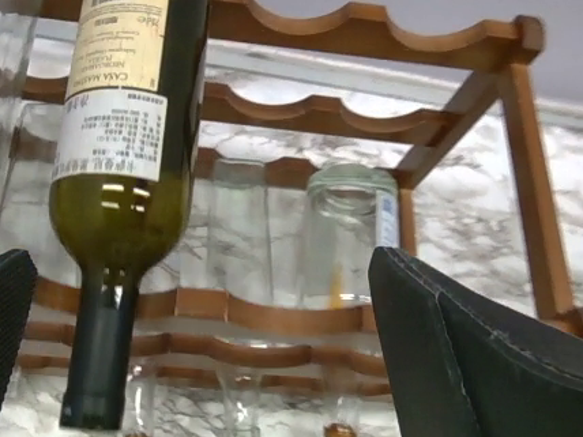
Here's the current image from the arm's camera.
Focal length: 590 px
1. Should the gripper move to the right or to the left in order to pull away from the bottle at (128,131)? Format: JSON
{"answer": "right"}
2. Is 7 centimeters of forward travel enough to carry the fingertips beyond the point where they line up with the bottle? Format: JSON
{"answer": false}
